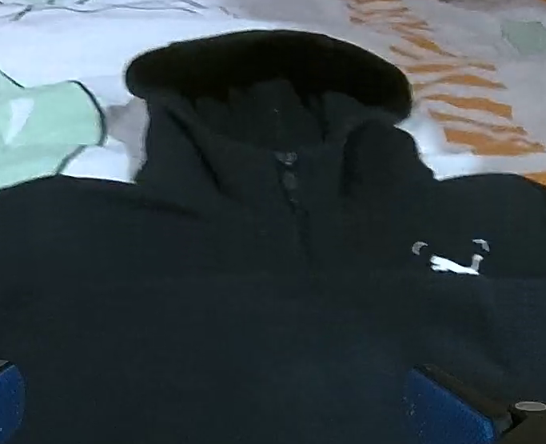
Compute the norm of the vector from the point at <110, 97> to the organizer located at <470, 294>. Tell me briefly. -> I can't find the organizer in this picture.
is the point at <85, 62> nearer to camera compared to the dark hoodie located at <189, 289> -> no
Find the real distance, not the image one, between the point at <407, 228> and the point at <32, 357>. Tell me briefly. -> Roughly 8.0 inches.
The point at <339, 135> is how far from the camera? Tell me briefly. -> Estimated at 14.6 inches.
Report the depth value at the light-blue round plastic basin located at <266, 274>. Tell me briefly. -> I don't see the light-blue round plastic basin anywhere in the frame.
